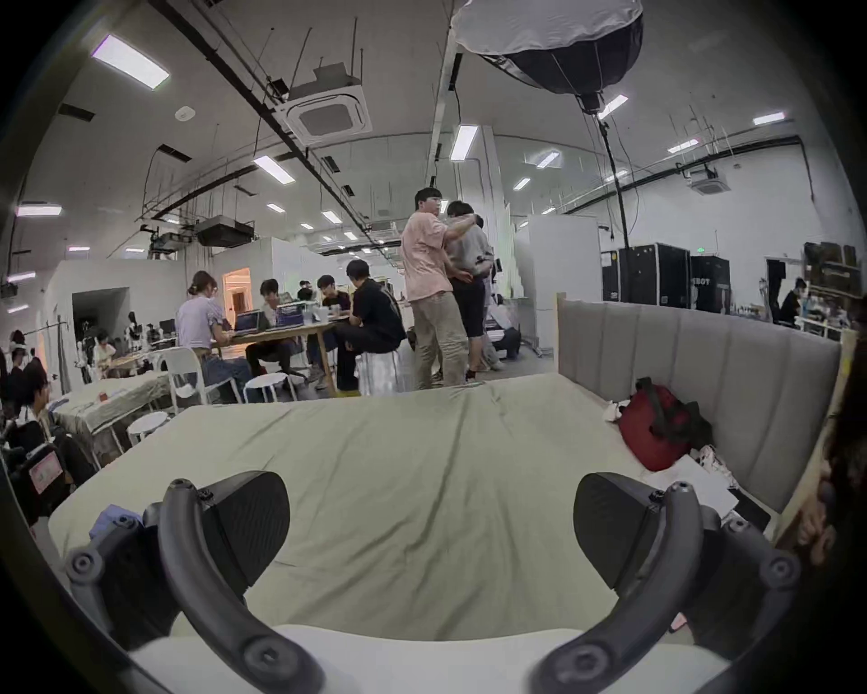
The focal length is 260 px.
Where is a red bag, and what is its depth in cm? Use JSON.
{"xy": [651, 437], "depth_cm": 44.3}
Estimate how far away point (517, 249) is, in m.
3.53
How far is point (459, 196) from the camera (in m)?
5.49
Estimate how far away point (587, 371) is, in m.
0.91
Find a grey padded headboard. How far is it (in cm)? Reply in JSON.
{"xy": [624, 338], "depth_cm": 68.0}
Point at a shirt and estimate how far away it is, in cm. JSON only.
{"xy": [422, 235], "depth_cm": 174.1}
